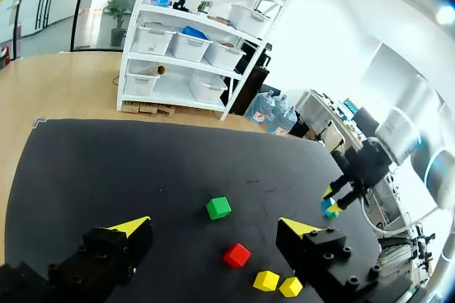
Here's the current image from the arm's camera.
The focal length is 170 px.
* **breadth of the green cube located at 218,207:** 1.6 inches
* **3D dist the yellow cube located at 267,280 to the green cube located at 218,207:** 6.3 inches
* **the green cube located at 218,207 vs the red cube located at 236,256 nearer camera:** the red cube
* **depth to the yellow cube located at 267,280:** 8.9 inches
